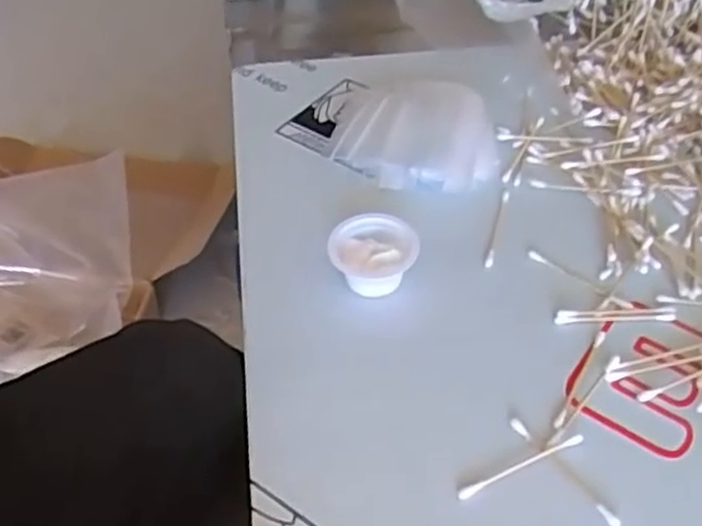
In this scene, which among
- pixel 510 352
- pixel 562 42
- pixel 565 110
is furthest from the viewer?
pixel 562 42

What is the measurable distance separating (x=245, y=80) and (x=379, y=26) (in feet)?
0.462

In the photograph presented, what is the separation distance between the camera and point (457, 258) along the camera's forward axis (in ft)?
1.575

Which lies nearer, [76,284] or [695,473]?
[695,473]

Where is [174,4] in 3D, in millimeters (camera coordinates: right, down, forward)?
(-361, -529, 1547)

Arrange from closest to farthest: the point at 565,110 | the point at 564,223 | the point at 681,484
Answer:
the point at 681,484 < the point at 564,223 < the point at 565,110

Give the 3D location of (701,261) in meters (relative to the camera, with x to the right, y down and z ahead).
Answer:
(0.224, -0.001, 0.476)

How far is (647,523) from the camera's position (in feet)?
1.198

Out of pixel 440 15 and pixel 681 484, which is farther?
pixel 440 15

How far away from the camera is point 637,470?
1.265 feet

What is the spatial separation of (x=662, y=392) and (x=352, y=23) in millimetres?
436

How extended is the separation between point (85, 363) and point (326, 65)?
1.107 ft

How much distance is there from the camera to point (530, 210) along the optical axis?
20.10 inches

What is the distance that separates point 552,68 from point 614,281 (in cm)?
22.2

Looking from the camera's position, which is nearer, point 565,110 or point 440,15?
point 565,110

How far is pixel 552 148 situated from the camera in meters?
0.550

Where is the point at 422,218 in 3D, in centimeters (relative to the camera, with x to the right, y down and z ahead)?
(4.8, -3.0, 50.4)

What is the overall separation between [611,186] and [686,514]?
232mm

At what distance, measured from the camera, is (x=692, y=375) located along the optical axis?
416 millimetres

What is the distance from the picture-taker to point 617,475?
0.384 metres

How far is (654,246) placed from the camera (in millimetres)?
477

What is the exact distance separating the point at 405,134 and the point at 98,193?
0.621m

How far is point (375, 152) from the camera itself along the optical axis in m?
0.521
